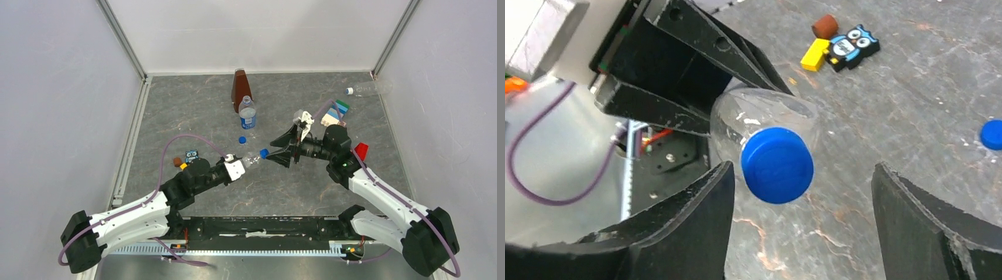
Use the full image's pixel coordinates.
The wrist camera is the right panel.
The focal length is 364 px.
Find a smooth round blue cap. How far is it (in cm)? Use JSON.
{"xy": [777, 165], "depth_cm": 14.9}
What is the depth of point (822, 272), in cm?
35.0
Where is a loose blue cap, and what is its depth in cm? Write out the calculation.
Location: (996, 133)
Opposite edges: (996, 119), (996, 150)
Apparent span = 150 - 119 = 31 px
Actual span ≈ 3.2 cm
Distance from the camera = focal length * actual span / apparent span = 364 * 3.2 / 31 = 37.6 cm
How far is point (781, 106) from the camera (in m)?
0.197
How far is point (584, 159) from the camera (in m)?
0.559
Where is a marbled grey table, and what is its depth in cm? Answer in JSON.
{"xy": [923, 50], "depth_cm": 47.0}
